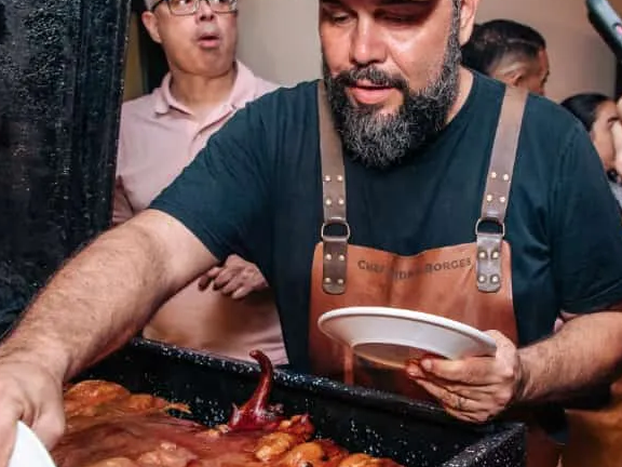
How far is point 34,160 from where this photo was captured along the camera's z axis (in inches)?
72.7

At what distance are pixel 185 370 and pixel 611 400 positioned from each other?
1.67 meters

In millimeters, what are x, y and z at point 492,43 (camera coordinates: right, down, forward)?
(682, -709, 2940)

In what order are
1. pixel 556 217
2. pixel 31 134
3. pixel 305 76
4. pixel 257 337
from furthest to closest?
pixel 305 76
pixel 257 337
pixel 31 134
pixel 556 217

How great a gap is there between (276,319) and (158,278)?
3.49ft

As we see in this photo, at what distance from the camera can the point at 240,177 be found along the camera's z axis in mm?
1674

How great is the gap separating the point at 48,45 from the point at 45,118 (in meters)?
0.15

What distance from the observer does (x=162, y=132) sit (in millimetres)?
2764

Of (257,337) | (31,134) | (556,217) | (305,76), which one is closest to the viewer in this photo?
(556,217)

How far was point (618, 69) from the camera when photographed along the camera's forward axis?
5.22 metres

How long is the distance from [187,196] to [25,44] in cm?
51

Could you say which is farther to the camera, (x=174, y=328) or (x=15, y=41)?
(x=174, y=328)

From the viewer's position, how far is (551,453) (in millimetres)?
1445

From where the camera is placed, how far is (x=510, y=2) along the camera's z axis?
162 inches

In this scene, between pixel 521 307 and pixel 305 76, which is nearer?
pixel 521 307

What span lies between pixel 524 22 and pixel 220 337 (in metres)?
2.64

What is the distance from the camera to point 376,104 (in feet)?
5.08

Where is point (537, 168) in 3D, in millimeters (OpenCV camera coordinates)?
(442, -128, 1517)

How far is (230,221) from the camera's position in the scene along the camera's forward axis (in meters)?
1.65

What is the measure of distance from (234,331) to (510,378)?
1.44m

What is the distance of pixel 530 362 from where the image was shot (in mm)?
1297

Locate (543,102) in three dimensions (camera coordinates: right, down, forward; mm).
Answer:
(483, -273, 1613)

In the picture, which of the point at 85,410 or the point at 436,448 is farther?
the point at 85,410
